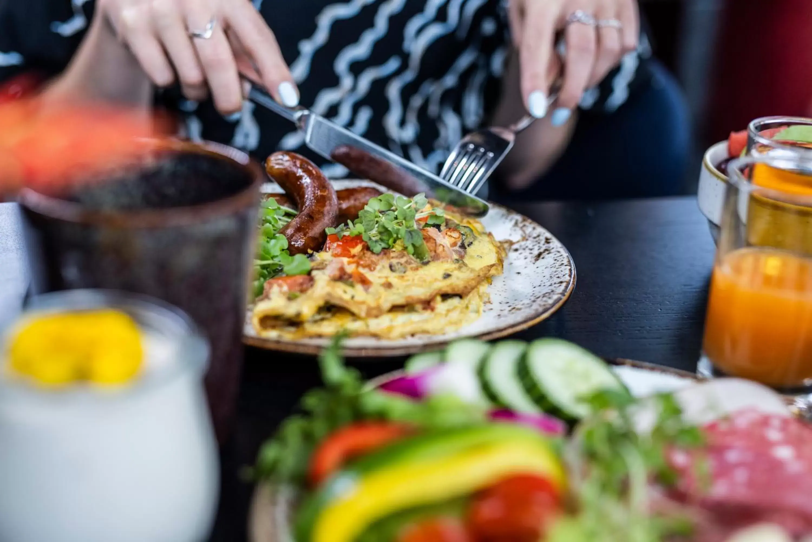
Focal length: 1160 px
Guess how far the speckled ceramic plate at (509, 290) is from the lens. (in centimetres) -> 72.5
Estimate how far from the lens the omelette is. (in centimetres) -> 70.5
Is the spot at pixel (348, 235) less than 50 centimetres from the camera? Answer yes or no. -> no
